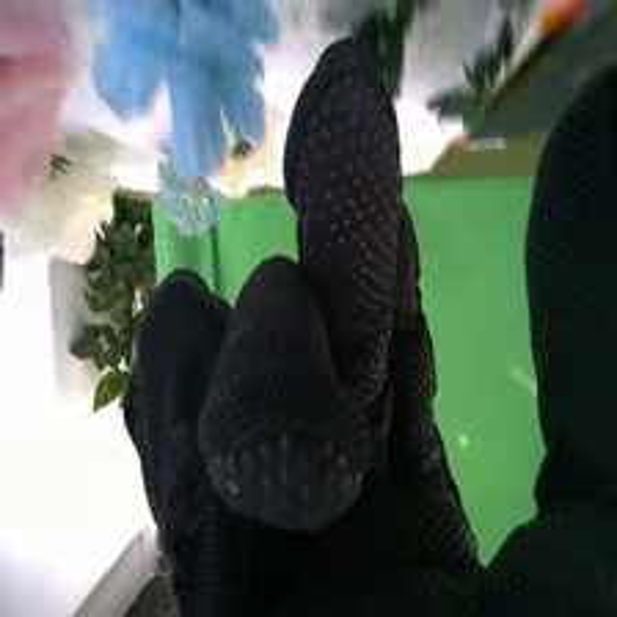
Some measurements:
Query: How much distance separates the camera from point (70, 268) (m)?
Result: About 2.51 metres.
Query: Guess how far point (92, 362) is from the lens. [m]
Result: About 2.66 metres.
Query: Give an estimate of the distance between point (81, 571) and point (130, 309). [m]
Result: About 1.27 metres.
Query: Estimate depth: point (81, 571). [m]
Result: About 2.54 metres.
